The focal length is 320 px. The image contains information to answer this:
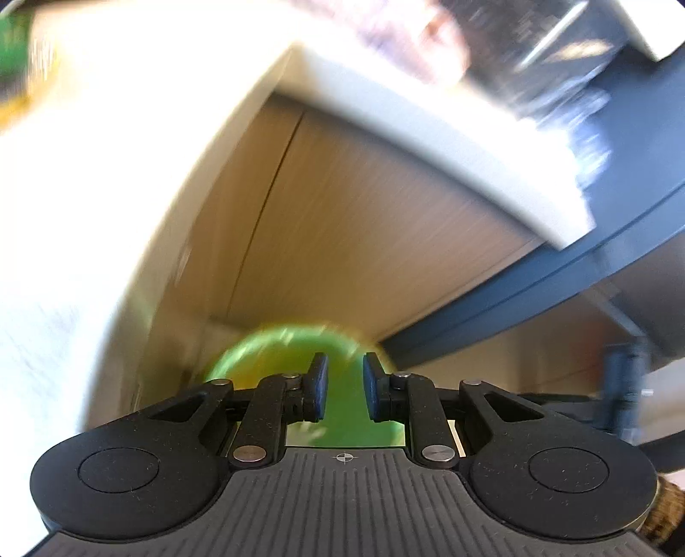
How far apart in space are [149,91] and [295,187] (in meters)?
0.259

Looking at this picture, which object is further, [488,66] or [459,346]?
[459,346]

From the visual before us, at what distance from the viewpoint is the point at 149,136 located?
10.6 cm

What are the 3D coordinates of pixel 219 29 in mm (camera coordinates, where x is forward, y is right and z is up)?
(172, -96, 197)

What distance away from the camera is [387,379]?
11.0 cm

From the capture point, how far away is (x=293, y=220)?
42.2cm

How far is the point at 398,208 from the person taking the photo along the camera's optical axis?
1.271ft

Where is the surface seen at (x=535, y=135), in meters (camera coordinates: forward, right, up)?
(0.391, 0.297, 0.234)

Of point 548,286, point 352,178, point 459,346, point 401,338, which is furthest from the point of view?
point 401,338

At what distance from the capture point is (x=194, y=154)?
11.2cm

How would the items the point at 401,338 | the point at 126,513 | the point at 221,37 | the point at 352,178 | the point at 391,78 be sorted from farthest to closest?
the point at 401,338 > the point at 352,178 > the point at 391,78 > the point at 221,37 > the point at 126,513

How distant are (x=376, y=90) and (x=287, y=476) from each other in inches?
11.20

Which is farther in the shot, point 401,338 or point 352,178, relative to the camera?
point 401,338

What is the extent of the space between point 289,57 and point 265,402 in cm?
25.7

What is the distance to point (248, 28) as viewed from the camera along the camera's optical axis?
0.188 meters

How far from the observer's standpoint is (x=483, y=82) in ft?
1.155

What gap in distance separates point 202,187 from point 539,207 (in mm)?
370

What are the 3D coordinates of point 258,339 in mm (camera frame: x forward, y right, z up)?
(430, -120, -73)

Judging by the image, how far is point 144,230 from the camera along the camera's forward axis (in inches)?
3.55

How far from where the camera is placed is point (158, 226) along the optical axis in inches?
3.69

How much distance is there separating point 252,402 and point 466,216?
373 millimetres

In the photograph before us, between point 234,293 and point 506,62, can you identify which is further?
point 234,293

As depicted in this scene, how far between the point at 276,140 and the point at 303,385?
282 mm
